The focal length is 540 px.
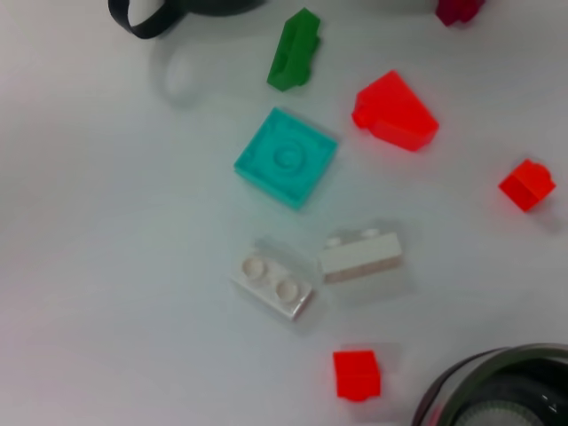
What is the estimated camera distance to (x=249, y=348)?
213 millimetres

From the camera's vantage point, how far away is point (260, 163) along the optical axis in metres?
0.224

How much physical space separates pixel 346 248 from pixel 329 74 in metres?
0.086

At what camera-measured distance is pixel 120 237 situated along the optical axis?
22.7cm

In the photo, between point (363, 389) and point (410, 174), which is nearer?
point (363, 389)

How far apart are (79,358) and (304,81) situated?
0.151 m

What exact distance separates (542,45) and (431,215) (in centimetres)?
9.8

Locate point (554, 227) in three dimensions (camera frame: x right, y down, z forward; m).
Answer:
(0.110, 0.005, 0.225)

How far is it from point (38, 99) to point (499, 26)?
0.214 m

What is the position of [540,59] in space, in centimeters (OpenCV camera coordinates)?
(11.4, -7.1, 24.7)

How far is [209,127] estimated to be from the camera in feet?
0.791

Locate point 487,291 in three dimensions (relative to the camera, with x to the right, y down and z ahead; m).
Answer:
(0.080, 0.031, 0.218)

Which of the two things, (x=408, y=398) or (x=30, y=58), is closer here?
(x=408, y=398)

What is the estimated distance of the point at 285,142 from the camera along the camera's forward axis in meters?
0.228

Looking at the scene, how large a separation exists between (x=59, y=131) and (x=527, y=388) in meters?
0.220

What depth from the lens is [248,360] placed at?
0.212m

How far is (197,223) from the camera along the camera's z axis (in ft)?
0.749

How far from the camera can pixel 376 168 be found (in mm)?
234

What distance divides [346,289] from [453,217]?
55 millimetres

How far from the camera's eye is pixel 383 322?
216 mm

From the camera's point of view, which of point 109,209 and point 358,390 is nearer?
point 358,390
